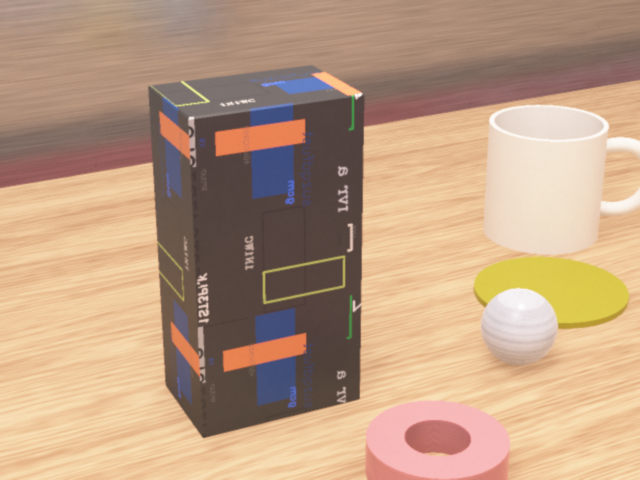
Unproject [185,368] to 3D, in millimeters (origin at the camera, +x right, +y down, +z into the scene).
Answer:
(-69, 66, 624)

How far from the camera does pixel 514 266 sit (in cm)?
80.0

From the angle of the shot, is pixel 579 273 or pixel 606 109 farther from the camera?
pixel 606 109

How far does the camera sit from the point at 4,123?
39.40 inches

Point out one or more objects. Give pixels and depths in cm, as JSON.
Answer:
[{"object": "mug", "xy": [549, 178], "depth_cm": 80.6}, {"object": "box", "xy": [259, 243], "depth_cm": 59.0}]

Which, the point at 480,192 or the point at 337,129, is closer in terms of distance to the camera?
the point at 337,129

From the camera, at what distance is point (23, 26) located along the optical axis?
3.215 ft

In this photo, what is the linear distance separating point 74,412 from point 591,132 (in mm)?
417

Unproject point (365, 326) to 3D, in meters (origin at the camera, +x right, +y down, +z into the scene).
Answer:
(0.027, 0.052, 0.731)

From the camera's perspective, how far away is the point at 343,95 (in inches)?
22.91

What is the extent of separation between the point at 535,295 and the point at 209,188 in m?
0.209

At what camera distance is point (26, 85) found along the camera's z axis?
3.275 feet

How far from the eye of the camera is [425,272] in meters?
0.801

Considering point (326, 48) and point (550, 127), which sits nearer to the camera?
point (550, 127)

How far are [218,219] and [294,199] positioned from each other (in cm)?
4.0

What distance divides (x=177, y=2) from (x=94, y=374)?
45.2 centimetres

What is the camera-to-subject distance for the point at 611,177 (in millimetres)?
965

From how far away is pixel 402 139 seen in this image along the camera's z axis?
1051mm
